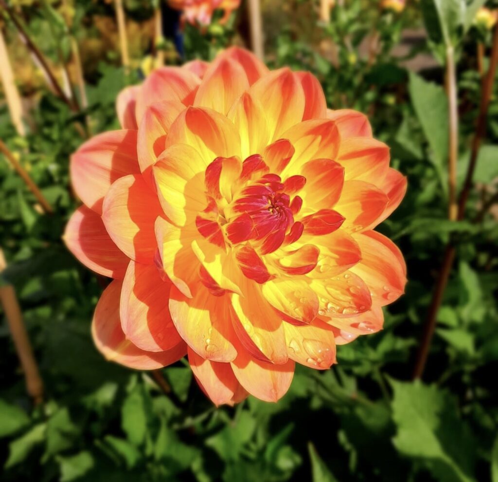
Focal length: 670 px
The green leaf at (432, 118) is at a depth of 37.2 centimetres.
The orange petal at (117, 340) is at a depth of 24.2 centimetres.
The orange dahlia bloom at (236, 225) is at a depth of 25.5 centimetres.
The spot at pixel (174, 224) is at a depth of 24.8 centimetres.
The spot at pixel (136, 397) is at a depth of 33.8 centimetres.
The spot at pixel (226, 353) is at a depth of 23.6 centimetres.
